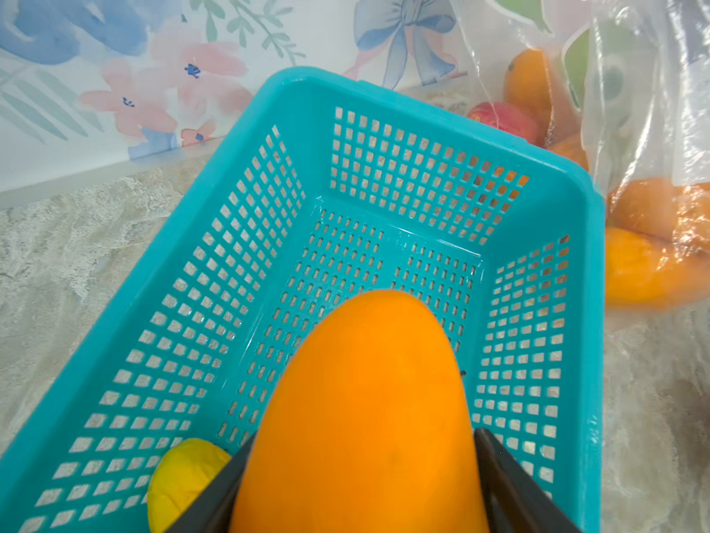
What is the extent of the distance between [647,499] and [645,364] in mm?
108

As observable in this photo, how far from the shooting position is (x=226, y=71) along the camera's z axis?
1.022 ft

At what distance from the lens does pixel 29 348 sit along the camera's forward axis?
0.255m

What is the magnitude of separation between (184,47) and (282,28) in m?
0.091

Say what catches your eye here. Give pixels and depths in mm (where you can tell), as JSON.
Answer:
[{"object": "red fruit", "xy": [503, 120], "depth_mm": 270}, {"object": "teal basket", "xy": [416, 99]}, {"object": "large orange mango", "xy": [364, 415]}]

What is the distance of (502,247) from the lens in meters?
0.280

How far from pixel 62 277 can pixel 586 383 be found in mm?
407

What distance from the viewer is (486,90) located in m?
0.264

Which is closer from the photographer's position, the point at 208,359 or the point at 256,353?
the point at 208,359

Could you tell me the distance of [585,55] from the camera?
0.202 meters

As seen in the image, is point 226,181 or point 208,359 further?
point 208,359

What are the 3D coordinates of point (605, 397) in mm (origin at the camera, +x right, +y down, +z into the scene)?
(231, 113, 257)

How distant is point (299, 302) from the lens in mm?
273

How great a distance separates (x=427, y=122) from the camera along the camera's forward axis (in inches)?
8.98

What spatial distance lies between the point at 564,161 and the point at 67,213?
440 millimetres

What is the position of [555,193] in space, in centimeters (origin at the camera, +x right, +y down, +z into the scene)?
(16.0, -5.4, 22.7)

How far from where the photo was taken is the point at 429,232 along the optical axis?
30.3cm
